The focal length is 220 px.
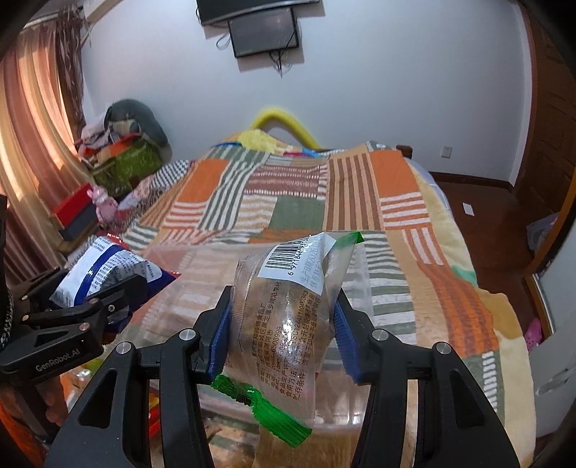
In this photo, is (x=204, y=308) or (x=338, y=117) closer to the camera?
(x=204, y=308)

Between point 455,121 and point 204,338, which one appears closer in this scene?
point 204,338

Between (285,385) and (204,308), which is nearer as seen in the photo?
(285,385)

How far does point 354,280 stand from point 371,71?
1371 mm

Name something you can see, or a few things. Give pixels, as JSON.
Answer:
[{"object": "clear plastic bin", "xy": [202, 274]}]

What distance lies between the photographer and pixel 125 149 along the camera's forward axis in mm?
1196

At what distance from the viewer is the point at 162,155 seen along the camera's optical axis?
1577 mm

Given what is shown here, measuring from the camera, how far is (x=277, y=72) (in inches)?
42.77

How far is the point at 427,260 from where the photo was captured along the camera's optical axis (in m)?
0.29

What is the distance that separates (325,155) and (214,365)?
686 mm

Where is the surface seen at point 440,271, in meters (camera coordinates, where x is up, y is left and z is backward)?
(-0.045, -0.220, -0.248)

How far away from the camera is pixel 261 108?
127.3 centimetres

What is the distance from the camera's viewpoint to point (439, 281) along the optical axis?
0.22 m

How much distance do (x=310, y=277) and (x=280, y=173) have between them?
513 mm

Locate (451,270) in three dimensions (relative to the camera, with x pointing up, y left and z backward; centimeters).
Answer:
(-4.6, -24.8, -25.3)

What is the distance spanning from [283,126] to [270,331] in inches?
57.66

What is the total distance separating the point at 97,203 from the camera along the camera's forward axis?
30.83 inches

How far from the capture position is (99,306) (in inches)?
3.78
